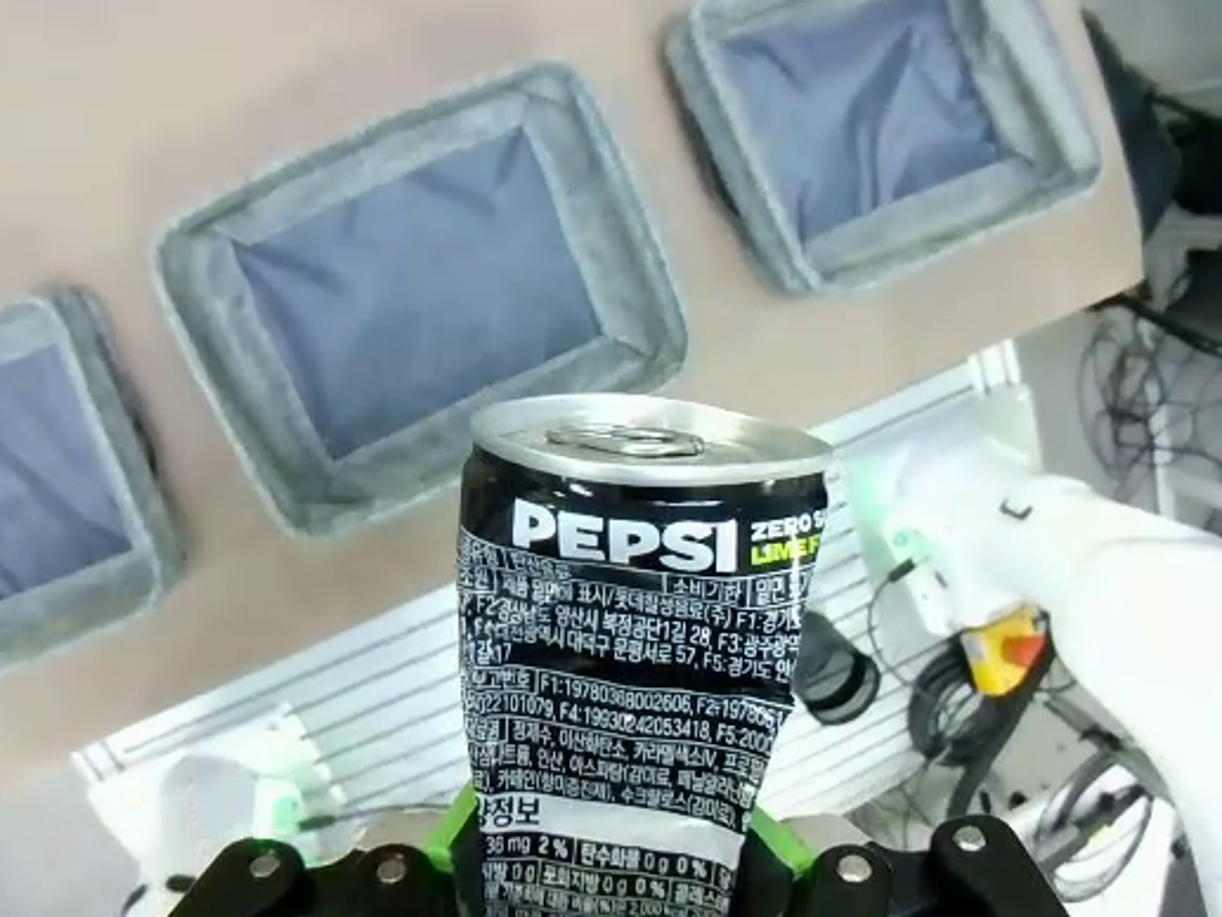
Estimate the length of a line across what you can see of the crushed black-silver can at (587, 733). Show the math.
Physical size ≈ 4.1 cm
Opposite edges: (463, 720), (771, 754)
Apparent size = sqrt((771 - 463)^2 + (754 - 720)^2) = 310 px
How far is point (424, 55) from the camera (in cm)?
50.5
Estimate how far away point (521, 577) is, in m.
0.103
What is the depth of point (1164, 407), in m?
1.689
